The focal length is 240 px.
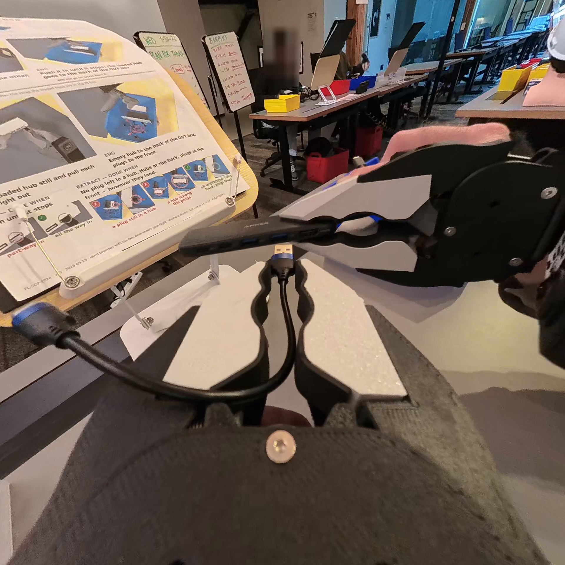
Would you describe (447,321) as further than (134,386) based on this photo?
Yes

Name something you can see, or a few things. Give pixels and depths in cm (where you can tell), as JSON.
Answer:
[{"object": "cable", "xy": [171, 386]}, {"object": "grey table", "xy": [459, 337], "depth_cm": 32.5}, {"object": "blue ring", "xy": [283, 257]}, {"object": "tilted wooden board", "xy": [247, 187], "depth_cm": 34.6}, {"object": "slim black hub", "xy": [238, 236], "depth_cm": 17.2}, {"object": "white base plate", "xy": [184, 306]}]

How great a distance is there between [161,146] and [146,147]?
0.018m

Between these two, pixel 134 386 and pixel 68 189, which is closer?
pixel 134 386

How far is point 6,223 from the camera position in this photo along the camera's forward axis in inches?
8.81

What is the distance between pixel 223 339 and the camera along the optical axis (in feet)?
0.257

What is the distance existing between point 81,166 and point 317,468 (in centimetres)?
35.2

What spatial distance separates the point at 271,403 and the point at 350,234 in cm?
22.6

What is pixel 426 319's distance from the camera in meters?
0.352

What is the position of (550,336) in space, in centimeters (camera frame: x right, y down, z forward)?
(9.6, 1.9, 8.4)

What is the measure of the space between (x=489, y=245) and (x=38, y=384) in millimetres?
557

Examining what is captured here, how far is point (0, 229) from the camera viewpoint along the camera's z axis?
0.726 ft

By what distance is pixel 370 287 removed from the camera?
410mm

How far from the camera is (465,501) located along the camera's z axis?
4.2 centimetres

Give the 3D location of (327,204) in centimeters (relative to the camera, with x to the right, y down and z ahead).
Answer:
(3.0, -5.3, 16.1)

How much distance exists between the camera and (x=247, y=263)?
0.502m

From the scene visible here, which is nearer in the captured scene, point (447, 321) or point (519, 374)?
point (519, 374)

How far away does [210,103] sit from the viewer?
4978mm
